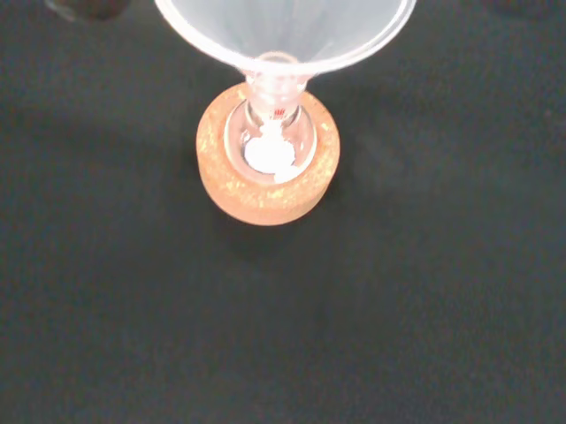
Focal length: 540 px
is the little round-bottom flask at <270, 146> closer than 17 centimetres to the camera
No

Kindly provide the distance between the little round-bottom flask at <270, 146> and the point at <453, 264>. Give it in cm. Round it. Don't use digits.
Thirteen centimetres

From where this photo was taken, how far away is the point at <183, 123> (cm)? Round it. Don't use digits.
Thirty-two centimetres

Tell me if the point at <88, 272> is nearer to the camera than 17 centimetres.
No

